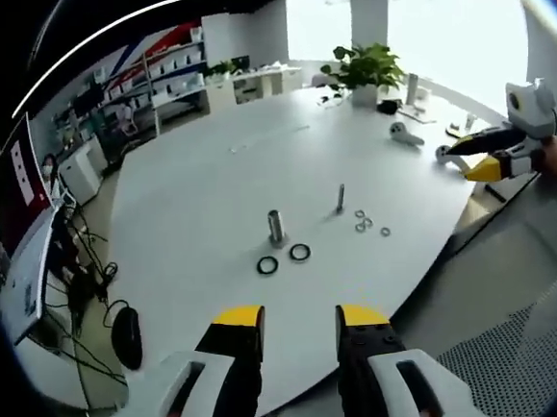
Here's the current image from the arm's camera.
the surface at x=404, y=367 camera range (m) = 0.045
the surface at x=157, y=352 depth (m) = 0.210
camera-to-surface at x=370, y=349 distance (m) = 0.058
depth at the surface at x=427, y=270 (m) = 0.251
